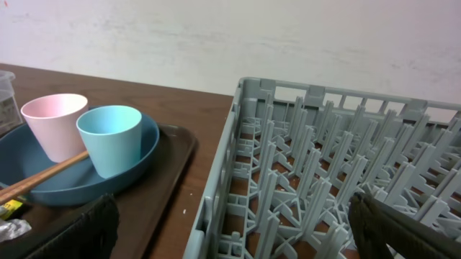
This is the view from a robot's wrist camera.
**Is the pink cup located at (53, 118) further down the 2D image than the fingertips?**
No

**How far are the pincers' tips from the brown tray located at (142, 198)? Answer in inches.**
Roughly 9.6 in

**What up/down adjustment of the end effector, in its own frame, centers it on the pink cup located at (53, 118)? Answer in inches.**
Down: 1.4 in

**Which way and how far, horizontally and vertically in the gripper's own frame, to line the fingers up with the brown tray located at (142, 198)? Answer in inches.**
Left: 4.4 in, down: 5.5 in

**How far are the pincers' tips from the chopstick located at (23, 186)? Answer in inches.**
Roughly 9.7 in

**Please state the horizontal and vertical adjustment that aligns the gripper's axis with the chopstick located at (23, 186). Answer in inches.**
Left: 8.0 in, down: 3.0 in

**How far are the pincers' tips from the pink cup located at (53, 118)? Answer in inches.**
Roughly 11.5 in

